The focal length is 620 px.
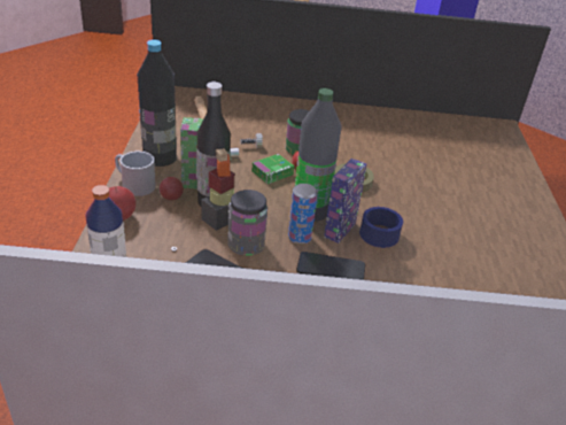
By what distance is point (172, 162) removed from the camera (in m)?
1.614

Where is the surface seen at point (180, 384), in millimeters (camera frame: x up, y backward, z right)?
(-284, -1022, -169)

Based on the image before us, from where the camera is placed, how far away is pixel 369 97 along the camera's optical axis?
6.414ft

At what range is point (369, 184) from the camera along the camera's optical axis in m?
1.574

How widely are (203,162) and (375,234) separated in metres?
0.418

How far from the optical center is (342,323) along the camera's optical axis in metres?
0.914

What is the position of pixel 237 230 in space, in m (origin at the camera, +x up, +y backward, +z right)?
(-0.037, -1.302, -0.096)

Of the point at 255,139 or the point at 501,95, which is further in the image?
the point at 501,95

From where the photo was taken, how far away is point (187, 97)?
6.310 feet

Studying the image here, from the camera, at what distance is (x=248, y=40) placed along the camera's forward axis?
187.3 cm

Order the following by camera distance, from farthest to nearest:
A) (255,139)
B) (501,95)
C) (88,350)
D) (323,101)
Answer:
(501,95), (255,139), (323,101), (88,350)

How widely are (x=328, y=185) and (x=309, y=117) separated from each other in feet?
0.558

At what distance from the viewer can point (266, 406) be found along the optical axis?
1.043m

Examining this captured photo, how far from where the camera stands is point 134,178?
1461 millimetres

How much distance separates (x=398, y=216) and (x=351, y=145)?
40.2cm

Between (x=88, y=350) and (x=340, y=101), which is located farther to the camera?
(x=340, y=101)

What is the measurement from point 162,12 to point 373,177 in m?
0.806
